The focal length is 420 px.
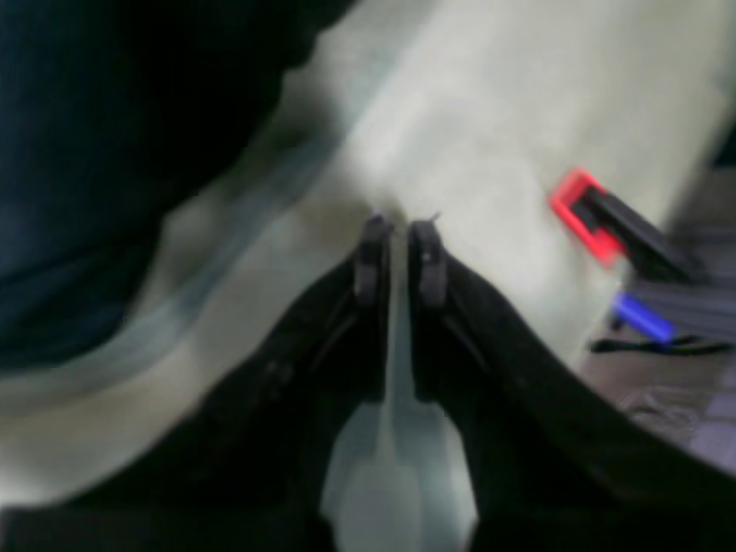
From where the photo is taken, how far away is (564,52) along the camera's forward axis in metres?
0.137

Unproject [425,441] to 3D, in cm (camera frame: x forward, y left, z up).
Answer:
(14.6, -2.1, -5.9)

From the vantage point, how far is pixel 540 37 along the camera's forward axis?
0.135m

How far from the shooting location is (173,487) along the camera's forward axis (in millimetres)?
51

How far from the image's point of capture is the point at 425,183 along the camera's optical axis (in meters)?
0.135

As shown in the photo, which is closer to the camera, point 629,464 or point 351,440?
point 629,464

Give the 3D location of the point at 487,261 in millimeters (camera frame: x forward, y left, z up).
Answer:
(142, -42, 5)

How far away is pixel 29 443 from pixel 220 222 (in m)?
0.081

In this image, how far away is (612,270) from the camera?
0.151 meters

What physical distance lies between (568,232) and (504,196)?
0.096ft

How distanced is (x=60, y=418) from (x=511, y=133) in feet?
0.533

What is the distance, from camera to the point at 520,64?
135mm

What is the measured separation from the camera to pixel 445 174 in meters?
0.136

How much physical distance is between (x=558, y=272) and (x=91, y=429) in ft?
0.517

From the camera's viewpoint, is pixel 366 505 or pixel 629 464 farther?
pixel 366 505

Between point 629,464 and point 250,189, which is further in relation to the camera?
point 250,189

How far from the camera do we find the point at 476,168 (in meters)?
0.138

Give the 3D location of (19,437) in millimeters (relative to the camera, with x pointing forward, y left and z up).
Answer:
(122, 96, -45)

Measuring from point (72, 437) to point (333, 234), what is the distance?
9.4 cm

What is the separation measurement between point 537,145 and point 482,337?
0.317 feet

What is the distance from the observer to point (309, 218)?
13.0 centimetres
